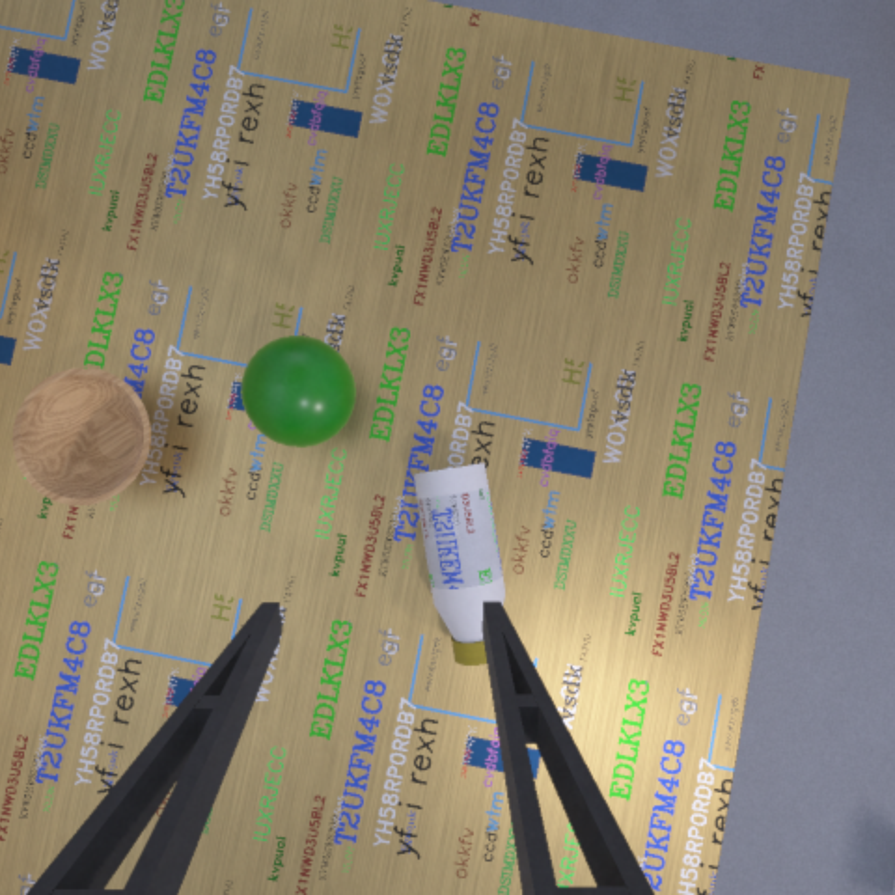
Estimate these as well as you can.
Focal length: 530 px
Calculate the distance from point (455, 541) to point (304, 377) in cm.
12.5

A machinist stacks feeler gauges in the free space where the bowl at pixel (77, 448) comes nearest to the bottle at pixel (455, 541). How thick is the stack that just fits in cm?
15.7

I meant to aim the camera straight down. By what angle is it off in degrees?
3

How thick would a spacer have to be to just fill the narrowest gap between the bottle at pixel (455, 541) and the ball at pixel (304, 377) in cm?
5.1

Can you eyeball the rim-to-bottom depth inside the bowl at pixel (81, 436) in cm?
3.5

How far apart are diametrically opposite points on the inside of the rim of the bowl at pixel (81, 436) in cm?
7.4

